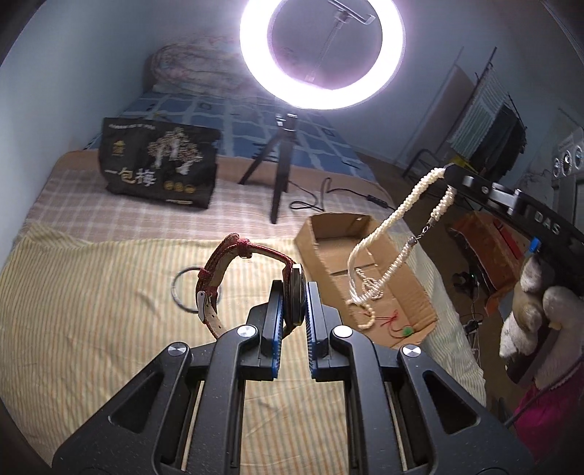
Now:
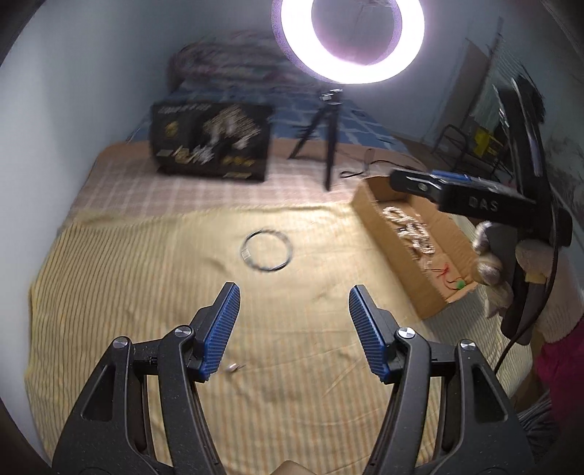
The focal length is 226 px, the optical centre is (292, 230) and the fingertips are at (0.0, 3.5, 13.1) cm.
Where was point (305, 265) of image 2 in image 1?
[235, 308]
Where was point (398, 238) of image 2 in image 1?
[336, 285]
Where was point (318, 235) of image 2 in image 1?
[253, 276]
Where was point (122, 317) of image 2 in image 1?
[63, 343]
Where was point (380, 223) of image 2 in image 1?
[319, 268]
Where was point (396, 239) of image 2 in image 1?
[334, 286]
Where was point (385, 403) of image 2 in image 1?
[306, 451]
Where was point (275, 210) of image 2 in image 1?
[210, 245]
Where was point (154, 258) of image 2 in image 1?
[91, 286]
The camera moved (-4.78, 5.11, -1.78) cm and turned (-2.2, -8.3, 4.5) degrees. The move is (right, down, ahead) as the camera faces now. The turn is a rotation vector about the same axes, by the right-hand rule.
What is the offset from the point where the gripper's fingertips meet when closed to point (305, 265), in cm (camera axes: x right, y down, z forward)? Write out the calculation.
Same point in image 1: (235, 308)
Lens distortion: too large to triangulate
Depth by eye ≈ 31.9 cm
Right of the camera = (x − centre x) × depth / focal length = (305 − 292) × 31.9 / 226 = 1.8 cm
Down from the camera = (y − centre y) × depth / focal length = (265 − 230) × 31.9 / 226 = 4.9 cm
From the fingertips = (right, down, depth) − fingertips = (1.8, 4.9, 31.9) − (0.0, 3.5, 13.1) = (1.8, 1.4, 18.8) cm
Would closing now pinch that exact spot? no
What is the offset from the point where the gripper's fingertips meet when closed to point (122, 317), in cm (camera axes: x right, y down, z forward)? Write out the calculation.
Same point in image 1: (63, 343)
Lens distortion: too large to triangulate
Depth by eye ≈ 20.6 cm
Right of the camera ≈ -21.1 cm
Down from the camera ≈ 10.8 cm
From the fingertips = (right, down, depth) − fingertips = (-21.1, 10.8, 20.6) − (0.0, 3.5, 13.1) = (-21.1, 7.3, 7.5) cm
Would closing now pinch that exact spot? no
